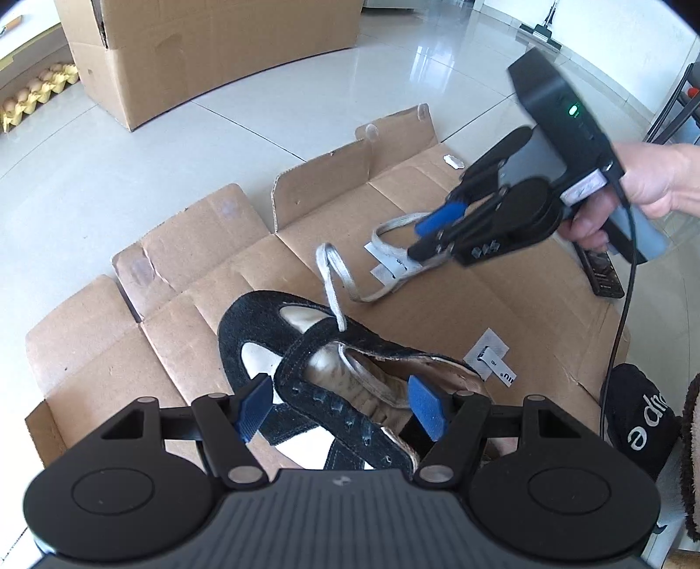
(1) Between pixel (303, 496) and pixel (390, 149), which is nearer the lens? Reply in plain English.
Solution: Depth-wise, of pixel (390, 149) and pixel (303, 496), the nearer is pixel (303, 496).
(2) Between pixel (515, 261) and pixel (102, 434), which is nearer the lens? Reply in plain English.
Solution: Depth-wise, of pixel (102, 434) and pixel (515, 261), the nearer is pixel (102, 434).
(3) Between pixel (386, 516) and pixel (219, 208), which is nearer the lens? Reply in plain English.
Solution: Depth-wise, of pixel (219, 208) and pixel (386, 516), the nearer is pixel (386, 516).
